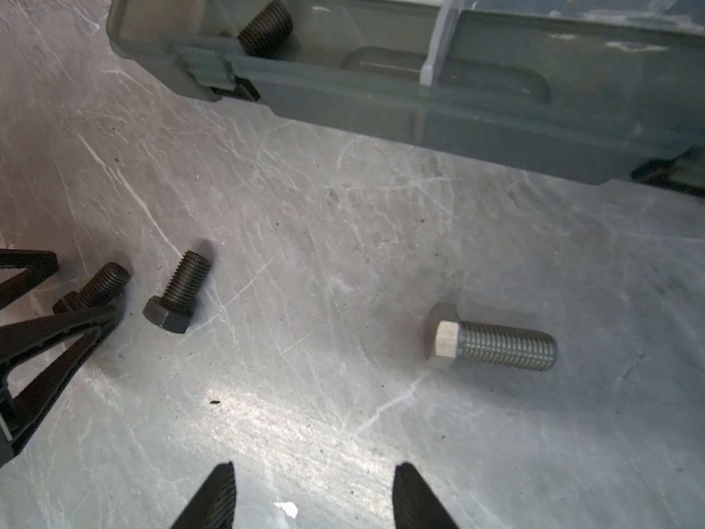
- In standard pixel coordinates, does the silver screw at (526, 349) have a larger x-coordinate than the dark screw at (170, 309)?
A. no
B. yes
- B. yes
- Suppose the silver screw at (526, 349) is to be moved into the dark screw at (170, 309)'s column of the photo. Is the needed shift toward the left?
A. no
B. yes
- B. yes
